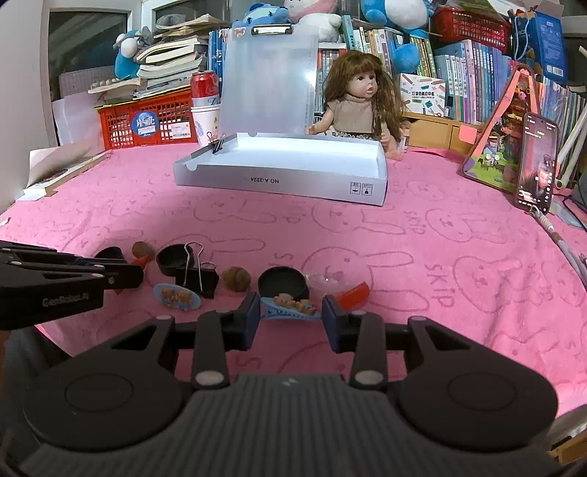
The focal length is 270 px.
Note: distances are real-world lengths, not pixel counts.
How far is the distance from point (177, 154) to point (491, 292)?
1.980 feet

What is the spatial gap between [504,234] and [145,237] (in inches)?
16.72

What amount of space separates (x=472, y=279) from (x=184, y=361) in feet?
0.779

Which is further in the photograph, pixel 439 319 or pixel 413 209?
pixel 413 209

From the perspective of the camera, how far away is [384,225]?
0.285 m

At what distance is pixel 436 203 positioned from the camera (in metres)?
0.338

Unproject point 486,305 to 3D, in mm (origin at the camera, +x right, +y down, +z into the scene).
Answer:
(161, 58, 177)

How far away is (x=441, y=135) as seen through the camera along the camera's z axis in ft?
1.840

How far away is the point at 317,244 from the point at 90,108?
83.0 cm

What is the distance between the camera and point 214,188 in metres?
0.367

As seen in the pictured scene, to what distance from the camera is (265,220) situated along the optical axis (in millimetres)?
290

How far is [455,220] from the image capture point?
298 mm

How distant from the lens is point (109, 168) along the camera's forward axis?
505 millimetres

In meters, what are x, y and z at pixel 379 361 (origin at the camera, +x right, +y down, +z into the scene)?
(0.023, 0.033, 0.063)

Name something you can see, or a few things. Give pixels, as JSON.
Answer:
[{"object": "phone", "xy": [536, 165]}, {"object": "clear plastic dome", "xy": [325, 281]}]

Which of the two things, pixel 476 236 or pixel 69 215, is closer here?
pixel 476 236

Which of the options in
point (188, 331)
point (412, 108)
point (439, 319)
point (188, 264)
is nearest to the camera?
point (188, 331)

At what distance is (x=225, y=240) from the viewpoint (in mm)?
259
